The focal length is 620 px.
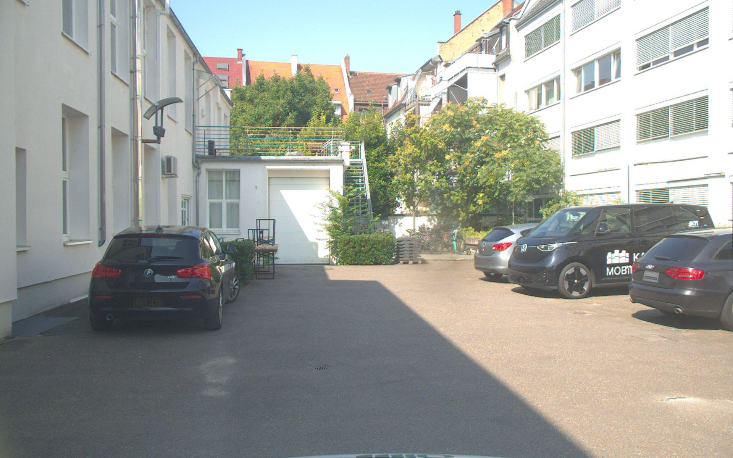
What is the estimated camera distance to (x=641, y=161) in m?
26.3

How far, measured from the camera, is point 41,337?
8527mm

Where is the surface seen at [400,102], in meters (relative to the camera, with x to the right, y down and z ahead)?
(2.51, -10.64, 55.87)

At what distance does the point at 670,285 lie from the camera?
30.1ft

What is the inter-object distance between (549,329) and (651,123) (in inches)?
767

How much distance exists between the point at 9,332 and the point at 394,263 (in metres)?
16.8

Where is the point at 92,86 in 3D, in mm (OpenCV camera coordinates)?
(-5656, -2681, 12443)

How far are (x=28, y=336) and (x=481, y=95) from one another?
34.9 meters

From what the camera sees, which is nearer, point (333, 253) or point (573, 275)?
point (573, 275)

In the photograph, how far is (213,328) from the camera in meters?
8.77

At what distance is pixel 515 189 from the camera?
2868 cm

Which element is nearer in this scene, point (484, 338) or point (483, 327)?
point (484, 338)

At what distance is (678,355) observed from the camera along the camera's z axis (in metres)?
7.29

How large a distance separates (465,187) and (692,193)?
36.8ft

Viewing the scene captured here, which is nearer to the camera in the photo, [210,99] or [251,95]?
[210,99]

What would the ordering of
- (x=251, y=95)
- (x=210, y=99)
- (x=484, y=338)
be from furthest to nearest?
(x=251, y=95), (x=210, y=99), (x=484, y=338)

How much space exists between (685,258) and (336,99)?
62.4 m

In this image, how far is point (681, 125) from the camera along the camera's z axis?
23862 mm

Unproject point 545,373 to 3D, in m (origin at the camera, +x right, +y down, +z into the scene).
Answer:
(1.81, 1.47, 6.44)

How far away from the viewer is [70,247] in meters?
11.2

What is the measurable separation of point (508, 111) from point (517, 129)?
1.66m

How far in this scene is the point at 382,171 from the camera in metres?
35.5

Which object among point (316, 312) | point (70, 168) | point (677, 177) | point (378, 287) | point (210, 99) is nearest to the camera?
point (316, 312)
